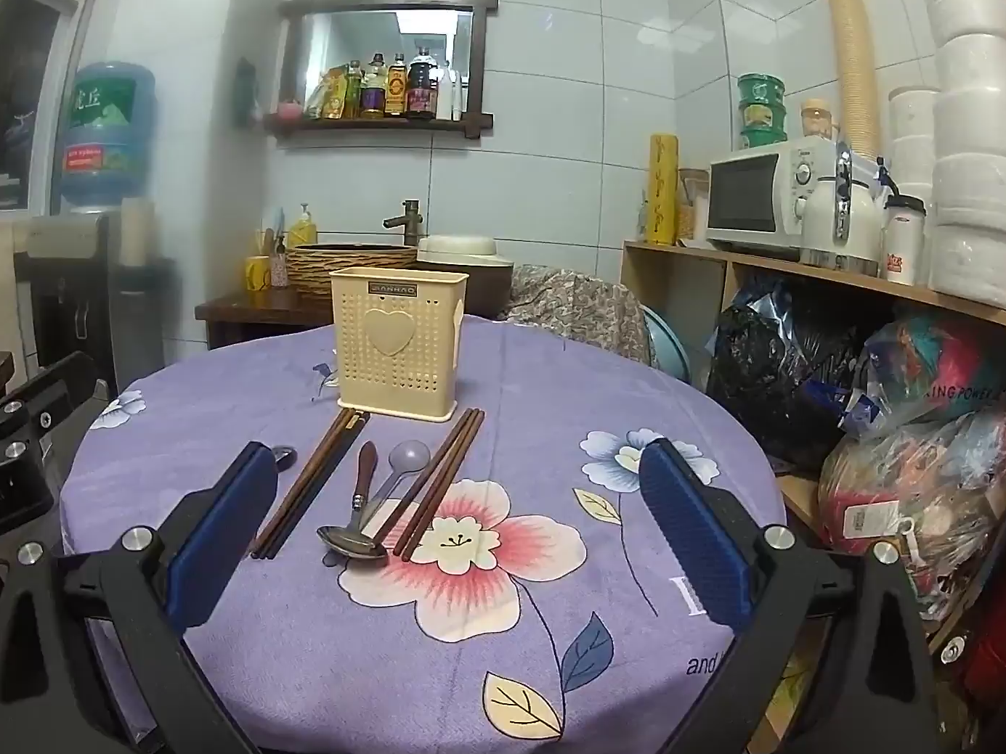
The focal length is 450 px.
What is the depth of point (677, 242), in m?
1.182
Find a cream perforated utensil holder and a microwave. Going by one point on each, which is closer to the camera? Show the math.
Cream perforated utensil holder: at (399, 320), depth ~ 45.7 cm
Microwave: at (757, 192), depth ~ 86.0 cm
Compare the depths: 45.7 < 86.0
Closer to the camera: cream perforated utensil holder
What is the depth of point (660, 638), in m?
0.185
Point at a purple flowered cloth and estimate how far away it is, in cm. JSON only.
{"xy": [540, 644], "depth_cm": 19.1}
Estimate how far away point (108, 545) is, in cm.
20.8
